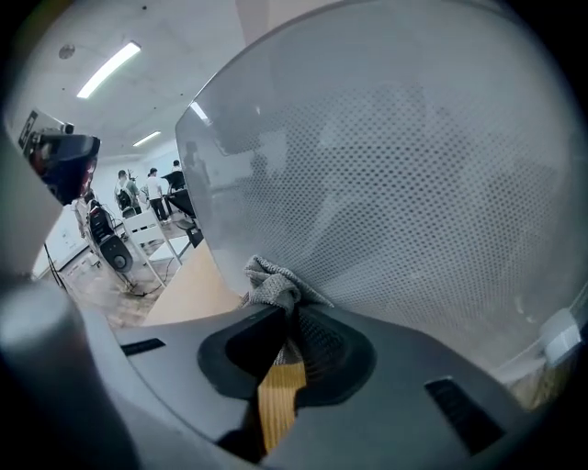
The grey cloth at 273,285 has a depth from the camera of 102mm.
The distance from the camera to the surface at 201,223 exceeds that to the surface at 344,264 by 68mm.
The nearer to the camera, of the surface at 329,293 and the surface at 208,261, is the surface at 329,293.
